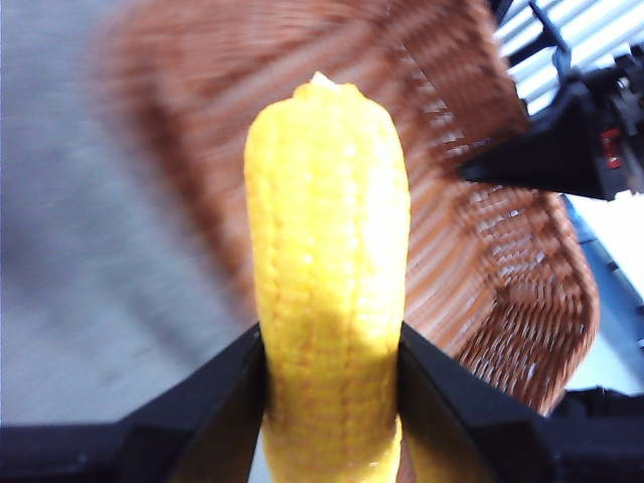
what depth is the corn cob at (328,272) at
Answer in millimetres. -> 99 mm or so.
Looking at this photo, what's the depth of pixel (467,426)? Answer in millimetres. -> 84 mm, roughly.
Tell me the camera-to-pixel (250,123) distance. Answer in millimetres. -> Estimated at 255 mm.
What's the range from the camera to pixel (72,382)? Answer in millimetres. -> About 286 mm.
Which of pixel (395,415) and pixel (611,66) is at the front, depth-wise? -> Looks like pixel (395,415).
